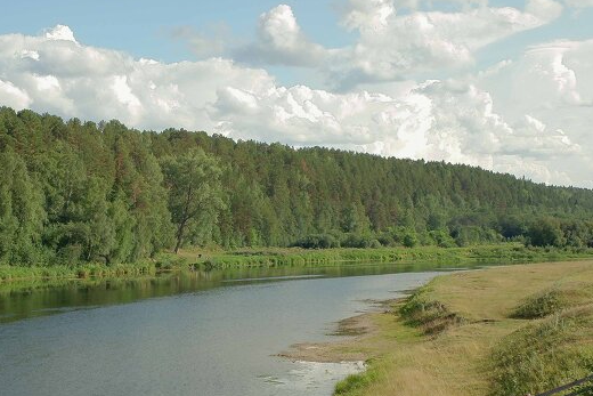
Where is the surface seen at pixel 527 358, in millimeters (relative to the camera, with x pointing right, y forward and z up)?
(8170, 29727, -5900)

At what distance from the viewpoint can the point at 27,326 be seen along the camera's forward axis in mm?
54089

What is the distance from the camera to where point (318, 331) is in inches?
2158

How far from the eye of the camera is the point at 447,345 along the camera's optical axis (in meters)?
40.0

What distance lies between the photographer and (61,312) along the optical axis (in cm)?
6404

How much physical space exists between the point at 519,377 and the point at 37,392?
20127mm

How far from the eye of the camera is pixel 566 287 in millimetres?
55694

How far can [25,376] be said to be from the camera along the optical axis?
121ft

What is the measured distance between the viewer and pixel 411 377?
3140 centimetres

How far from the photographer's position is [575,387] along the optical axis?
20.5m

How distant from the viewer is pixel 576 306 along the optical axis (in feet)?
150

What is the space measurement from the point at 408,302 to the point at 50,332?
1207 inches

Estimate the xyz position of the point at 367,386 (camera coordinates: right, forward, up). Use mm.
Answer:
(2836, 32003, -7635)

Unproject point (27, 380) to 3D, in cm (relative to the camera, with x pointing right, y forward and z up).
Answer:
(-1296, 3587, -881)
